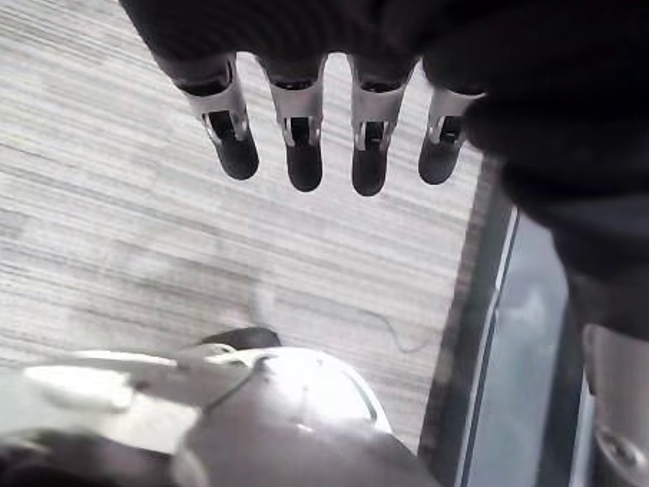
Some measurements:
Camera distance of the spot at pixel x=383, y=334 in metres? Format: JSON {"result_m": 0.607}
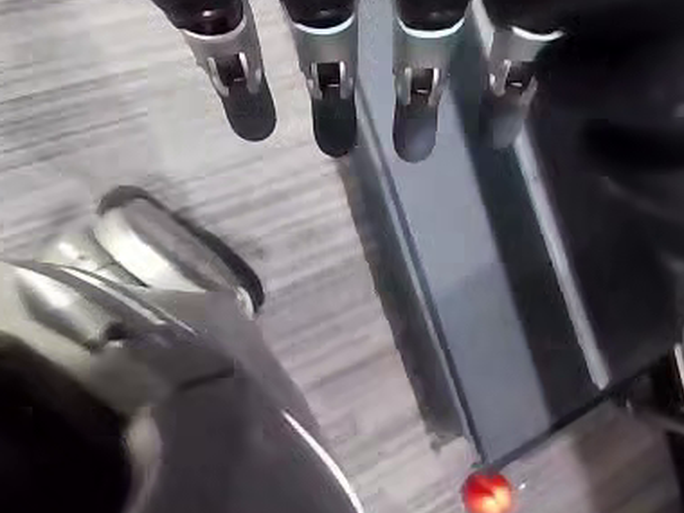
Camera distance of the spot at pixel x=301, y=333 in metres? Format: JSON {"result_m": 0.730}
